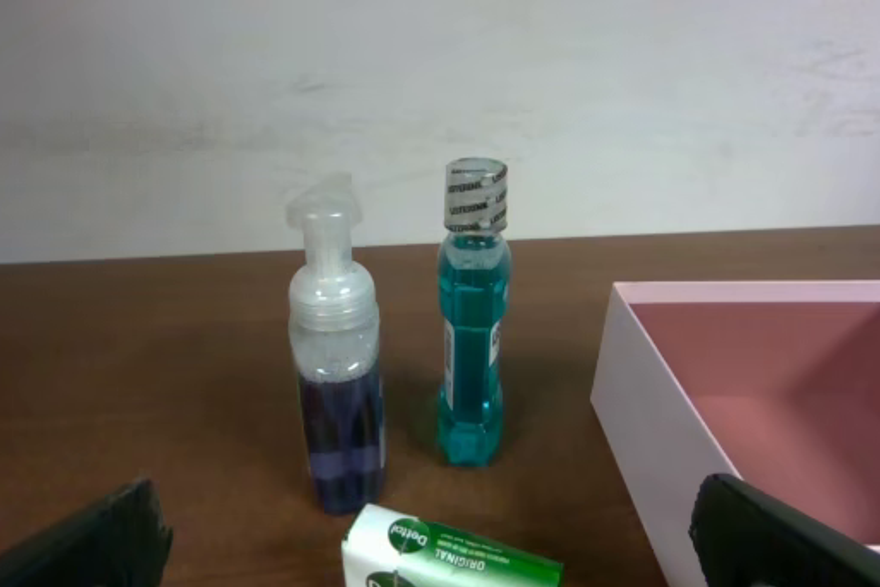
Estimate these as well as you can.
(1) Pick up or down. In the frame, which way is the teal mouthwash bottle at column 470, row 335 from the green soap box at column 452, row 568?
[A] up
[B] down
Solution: A
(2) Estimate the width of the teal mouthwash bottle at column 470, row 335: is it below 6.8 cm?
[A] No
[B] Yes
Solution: B
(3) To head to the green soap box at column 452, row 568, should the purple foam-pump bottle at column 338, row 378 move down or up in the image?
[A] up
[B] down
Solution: B
